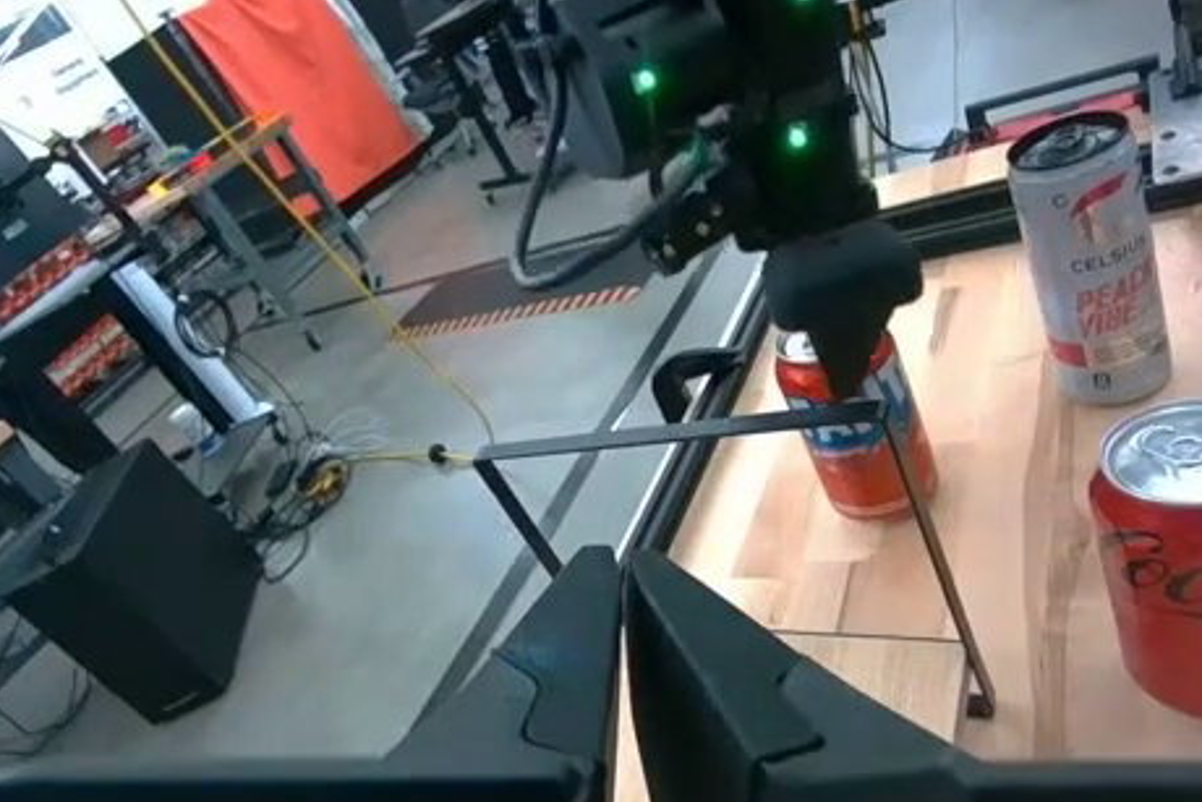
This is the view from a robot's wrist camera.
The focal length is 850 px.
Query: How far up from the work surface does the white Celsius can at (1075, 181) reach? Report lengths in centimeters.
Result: 15.5
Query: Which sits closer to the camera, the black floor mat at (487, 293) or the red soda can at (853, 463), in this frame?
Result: red soda can
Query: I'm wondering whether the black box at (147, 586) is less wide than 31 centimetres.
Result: no
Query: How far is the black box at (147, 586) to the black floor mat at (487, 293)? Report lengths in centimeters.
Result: 202.0
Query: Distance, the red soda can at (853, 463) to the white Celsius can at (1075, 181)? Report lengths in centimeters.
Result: 17.7
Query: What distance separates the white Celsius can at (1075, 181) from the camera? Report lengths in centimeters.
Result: 41.2
